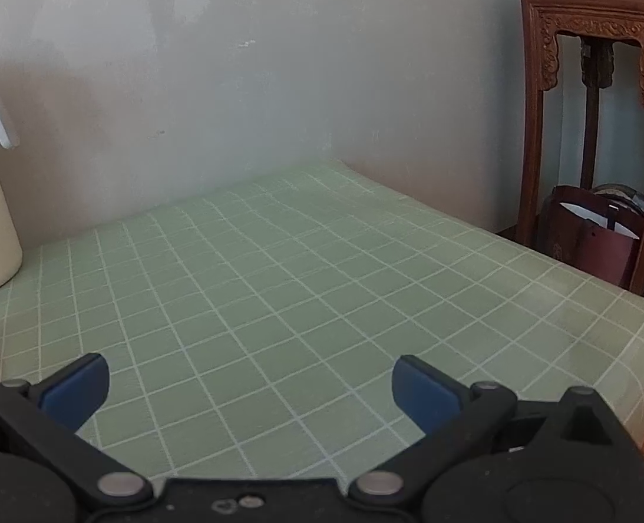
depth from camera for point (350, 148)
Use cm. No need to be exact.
69
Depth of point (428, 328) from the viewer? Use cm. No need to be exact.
30
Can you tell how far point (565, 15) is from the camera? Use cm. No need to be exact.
57
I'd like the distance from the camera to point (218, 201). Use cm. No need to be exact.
55
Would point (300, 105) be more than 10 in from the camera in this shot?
Yes.
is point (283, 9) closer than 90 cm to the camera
Yes.
